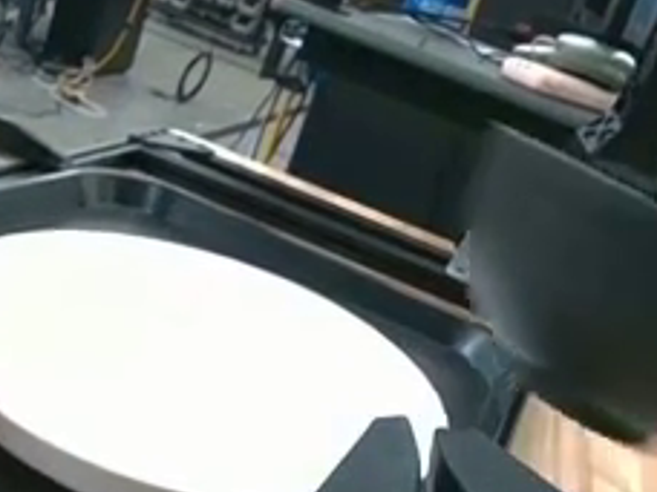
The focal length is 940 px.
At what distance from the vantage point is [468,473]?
3.47 inches

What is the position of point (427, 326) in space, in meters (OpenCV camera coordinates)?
(0.074, 0.061, 0.699)

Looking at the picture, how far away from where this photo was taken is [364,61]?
1.67 m

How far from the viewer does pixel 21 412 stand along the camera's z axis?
0.36 m

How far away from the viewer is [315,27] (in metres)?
1.69

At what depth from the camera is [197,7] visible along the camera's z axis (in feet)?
14.76

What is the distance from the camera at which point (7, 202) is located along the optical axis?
2.073 ft

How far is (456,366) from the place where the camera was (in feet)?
2.16

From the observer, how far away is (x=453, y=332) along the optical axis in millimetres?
692

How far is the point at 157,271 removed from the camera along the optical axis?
1.798 ft

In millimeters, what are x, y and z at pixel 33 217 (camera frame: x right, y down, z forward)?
(-206, -19, 654)
